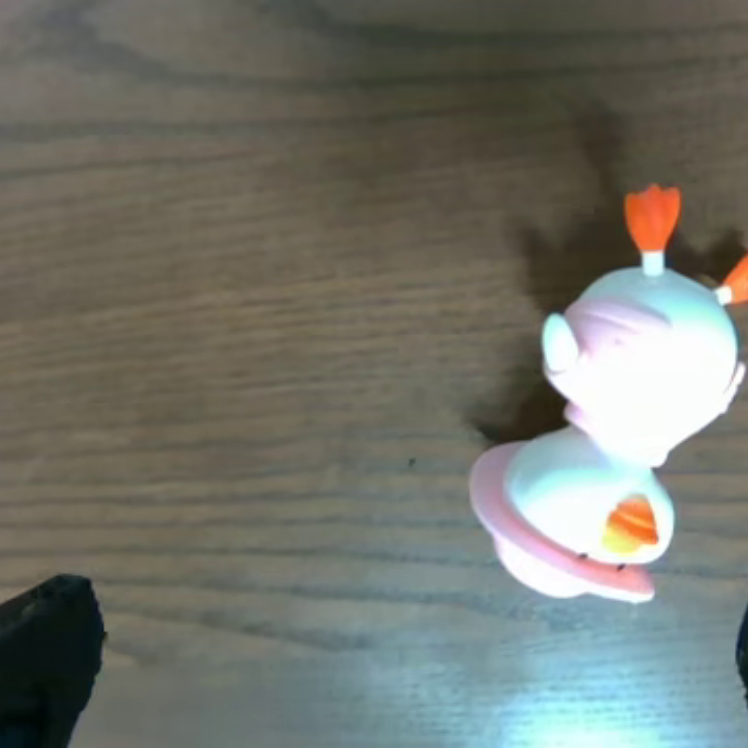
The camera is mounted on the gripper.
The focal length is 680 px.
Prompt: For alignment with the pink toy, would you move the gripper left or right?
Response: right

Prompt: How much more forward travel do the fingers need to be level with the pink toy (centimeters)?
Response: 10.1 centimetres

